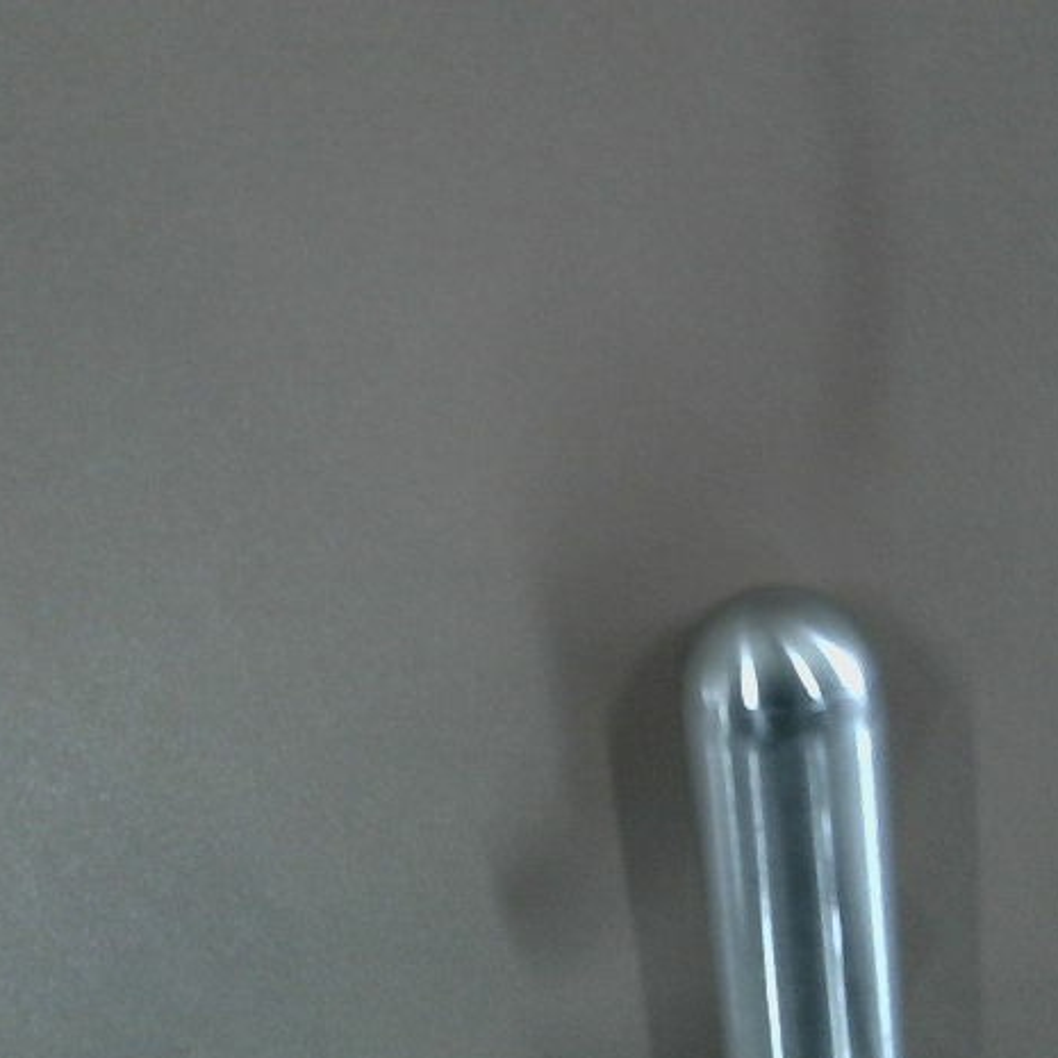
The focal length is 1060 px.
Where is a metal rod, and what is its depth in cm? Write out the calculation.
Location: (783, 688)
Endpoints: (705, 849), (891, 836)
Span in the image = sqrt((891 - 705)**2 + (849 - 836)**2) = 186 px
Physical span ~ 2.5 cm
Distance from the camera = focal length * physical span / span in the image = 1060 * 2.5 / 186 = 14.2 cm
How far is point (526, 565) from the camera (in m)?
0.135
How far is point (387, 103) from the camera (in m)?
0.115
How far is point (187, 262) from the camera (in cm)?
12.1
